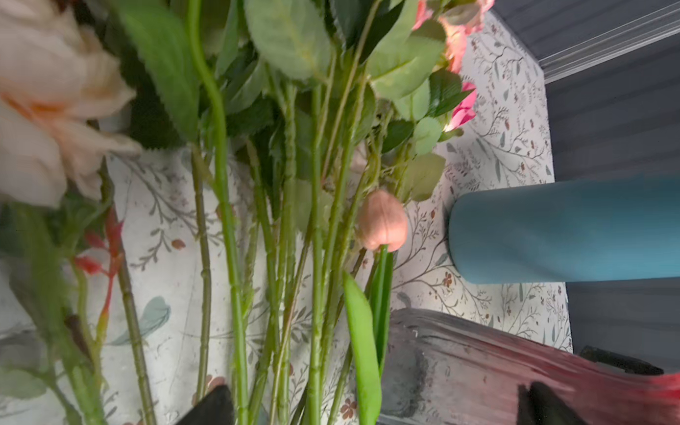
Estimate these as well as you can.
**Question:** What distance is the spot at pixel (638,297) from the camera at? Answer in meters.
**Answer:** roughly 0.550 m

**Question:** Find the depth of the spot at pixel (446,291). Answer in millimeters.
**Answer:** roughly 341 mm

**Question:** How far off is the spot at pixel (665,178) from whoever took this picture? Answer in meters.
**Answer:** roughly 0.221 m

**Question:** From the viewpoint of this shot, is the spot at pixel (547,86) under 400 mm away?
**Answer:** nope

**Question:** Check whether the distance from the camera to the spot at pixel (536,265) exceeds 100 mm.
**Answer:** yep

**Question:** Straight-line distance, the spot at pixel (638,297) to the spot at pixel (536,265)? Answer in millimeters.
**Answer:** roughly 469 mm

